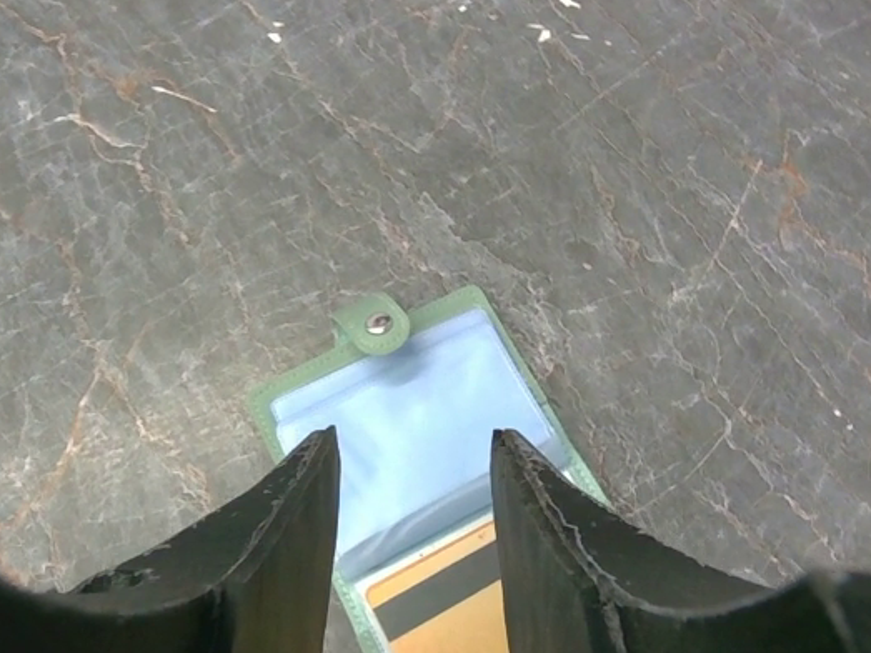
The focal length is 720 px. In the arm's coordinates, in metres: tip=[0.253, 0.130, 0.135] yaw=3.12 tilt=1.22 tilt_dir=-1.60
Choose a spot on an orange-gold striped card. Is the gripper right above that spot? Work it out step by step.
Orange-gold striped card: at (437, 593)
Spot straight below the gripper: (410, 516)
Offset right in the picture ~ 0.010 m
Offset up in the picture ~ -0.027 m
Picture right, in the arm's axes = (cos(yaw), sin(yaw)) = (cos(3.12), sin(3.12)) = (-1.000, 0.022)
Picture up, in the arm's axes = (-sin(yaw), cos(yaw)) = (-0.022, -1.000)
Move = offset right * picture right + offset up * picture up = 0.010 * (-1.000, 0.022) + (-0.027) * (-0.022, -1.000) = (-0.009, 0.027) m
Target = tip + move = (0.253, 0.130) + (-0.009, 0.027) = (0.244, 0.157) m
Distance to move = sqrt((-0.009)**2 + 0.027**2) = 0.028 m
Lined up (within 0.02 m)? 0.028 >= 0.02, so no
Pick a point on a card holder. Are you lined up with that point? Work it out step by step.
Card holder: at (422, 383)
Spot straight below the gripper: (410, 516)
Offset right in the picture ~ 0.004 m
Offset up in the picture ~ 0.050 m
Picture right, in the arm's axes = (cos(yaw), sin(yaw)) = (cos(3.12), sin(3.12)) = (-1.000, 0.022)
Picture up, in the arm's axes = (-sin(yaw), cos(yaw)) = (-0.022, -1.000)
Move = offset right * picture right + offset up * picture up = 0.004 * (-1.000, 0.022) + 0.050 * (-0.022, -1.000) = (-0.005, -0.050) m
Target = tip + move = (0.253, 0.130) + (-0.005, -0.050) = (0.248, 0.080) m
Distance to move = sqrt((-0.005)**2 + (-0.050)**2) = 0.050 m
Lined up (within 0.02 m)? 0.050 >= 0.02, so no
